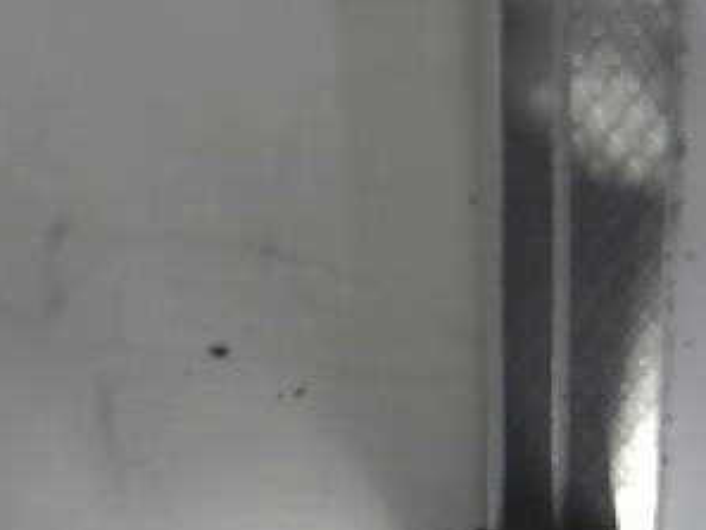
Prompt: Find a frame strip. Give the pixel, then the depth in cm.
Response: [595, 143], 11.1 cm

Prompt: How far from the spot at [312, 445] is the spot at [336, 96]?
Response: 3.8 cm

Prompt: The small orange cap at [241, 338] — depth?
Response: No small orange cap in view, so I can't say.

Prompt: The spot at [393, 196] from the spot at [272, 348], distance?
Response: 2.1 cm

